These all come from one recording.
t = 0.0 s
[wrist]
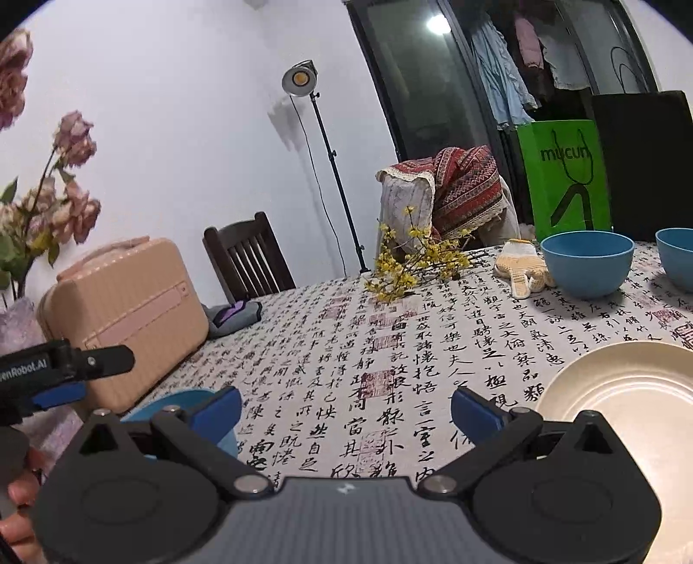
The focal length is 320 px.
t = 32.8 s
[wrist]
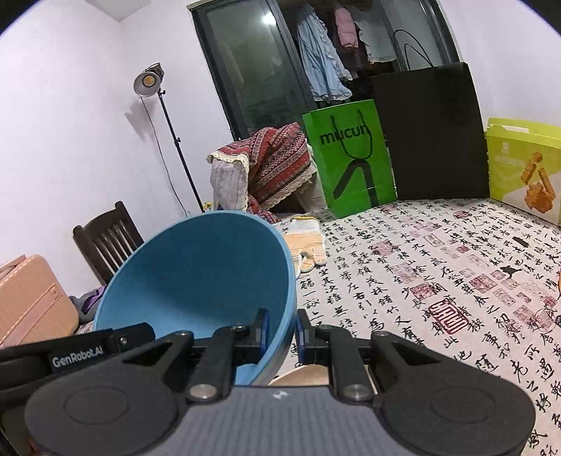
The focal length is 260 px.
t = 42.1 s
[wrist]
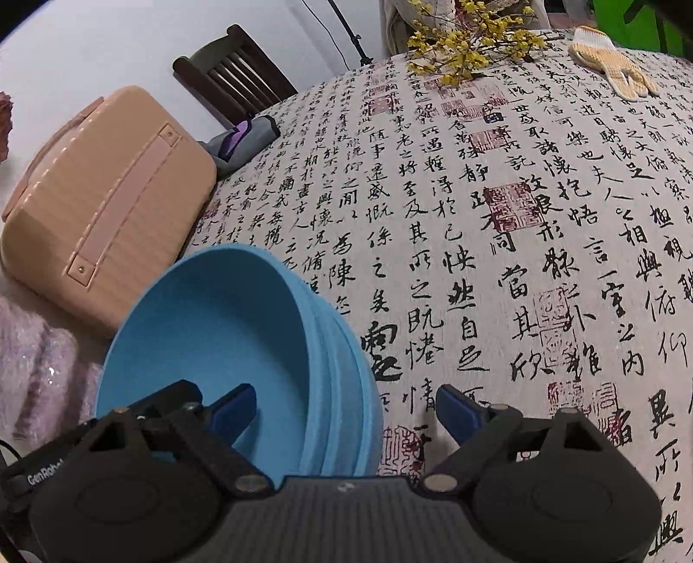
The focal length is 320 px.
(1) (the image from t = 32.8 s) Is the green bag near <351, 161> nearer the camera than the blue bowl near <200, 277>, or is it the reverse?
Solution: The closer one is the blue bowl.
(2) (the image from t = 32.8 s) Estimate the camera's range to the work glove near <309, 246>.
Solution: Roughly 0.528 m.
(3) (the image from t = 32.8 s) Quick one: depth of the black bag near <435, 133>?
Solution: About 0.491 m.
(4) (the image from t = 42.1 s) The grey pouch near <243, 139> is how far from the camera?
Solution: About 0.485 m from the camera.
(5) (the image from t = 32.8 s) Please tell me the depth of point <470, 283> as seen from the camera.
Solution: 0.297 m from the camera.
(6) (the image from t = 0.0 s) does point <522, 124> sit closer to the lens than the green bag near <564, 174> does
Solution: no
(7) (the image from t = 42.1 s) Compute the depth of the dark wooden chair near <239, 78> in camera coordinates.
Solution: Approximately 0.721 m.
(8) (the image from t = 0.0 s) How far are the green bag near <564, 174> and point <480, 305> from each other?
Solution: ~0.377 m
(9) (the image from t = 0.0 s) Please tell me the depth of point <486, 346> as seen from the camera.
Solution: Roughly 0.351 m.
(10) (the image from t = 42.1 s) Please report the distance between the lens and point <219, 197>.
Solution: 0.437 m.
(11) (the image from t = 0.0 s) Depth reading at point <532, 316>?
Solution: Approximately 0.376 m.
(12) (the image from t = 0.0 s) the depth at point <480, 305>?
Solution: Point <480, 305> sits about 0.450 m away.
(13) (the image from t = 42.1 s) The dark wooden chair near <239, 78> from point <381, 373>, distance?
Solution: ~0.955 m
